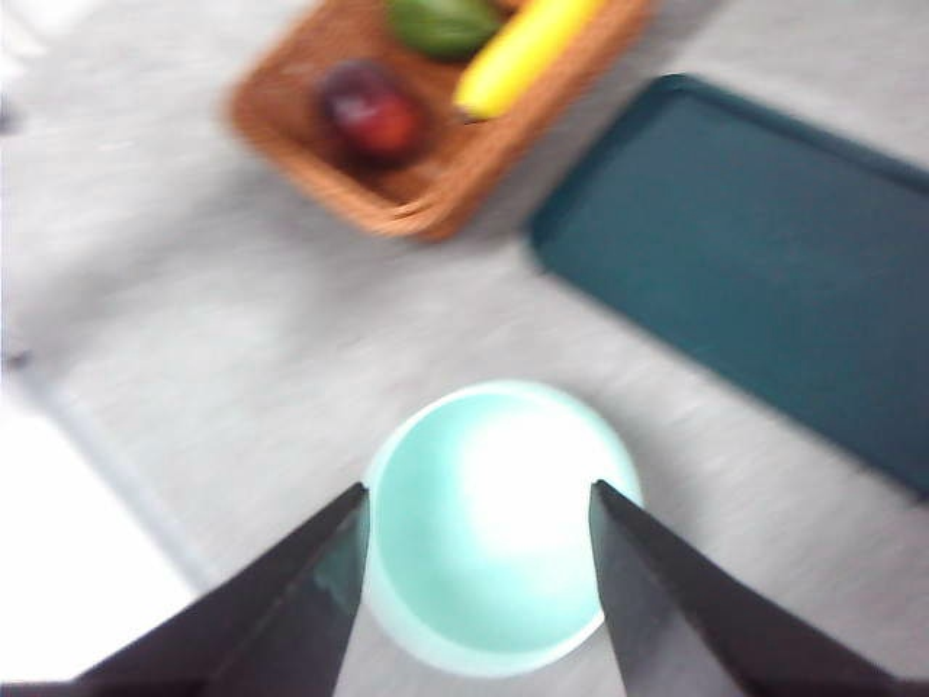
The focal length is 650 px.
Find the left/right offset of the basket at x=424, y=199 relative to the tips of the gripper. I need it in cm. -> Left 2.8 cm
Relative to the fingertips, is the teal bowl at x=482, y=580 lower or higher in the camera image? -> Lower
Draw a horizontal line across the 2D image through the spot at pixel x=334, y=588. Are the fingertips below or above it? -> Above
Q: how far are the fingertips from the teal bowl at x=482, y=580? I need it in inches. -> ~8.5 in
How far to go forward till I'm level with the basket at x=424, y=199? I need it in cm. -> ~24.8 cm
